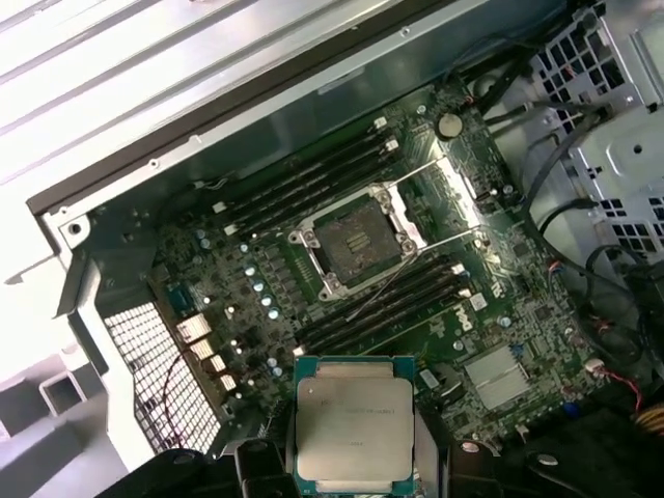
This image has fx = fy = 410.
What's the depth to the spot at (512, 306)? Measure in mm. Around 357 mm.
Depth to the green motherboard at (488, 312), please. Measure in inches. Depth: 14.0 in.
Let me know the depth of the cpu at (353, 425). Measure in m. 0.150 m, roughly.
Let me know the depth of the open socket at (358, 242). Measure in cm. 34.9 cm from the camera.
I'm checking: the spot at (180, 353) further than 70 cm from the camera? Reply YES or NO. NO
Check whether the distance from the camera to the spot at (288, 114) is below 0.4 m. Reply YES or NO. YES
